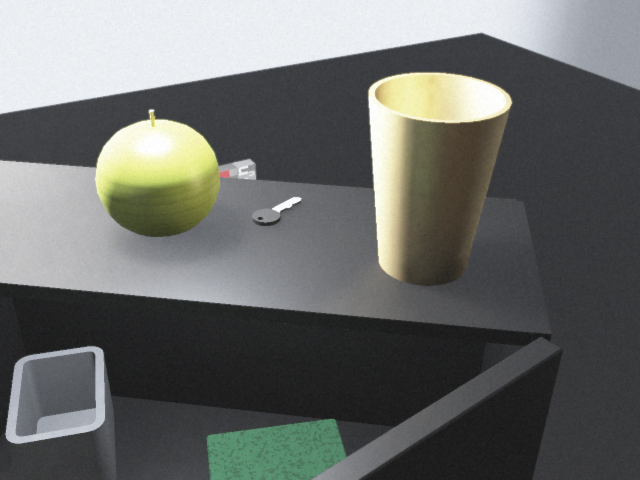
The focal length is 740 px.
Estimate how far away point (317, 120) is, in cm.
475.0
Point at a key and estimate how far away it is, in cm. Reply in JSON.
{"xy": [273, 213], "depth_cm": 49.8}
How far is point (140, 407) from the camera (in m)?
0.667
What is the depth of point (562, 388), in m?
2.623
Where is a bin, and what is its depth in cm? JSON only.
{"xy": [62, 405], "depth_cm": 65.0}
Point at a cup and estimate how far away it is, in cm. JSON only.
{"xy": [432, 170], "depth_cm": 38.5}
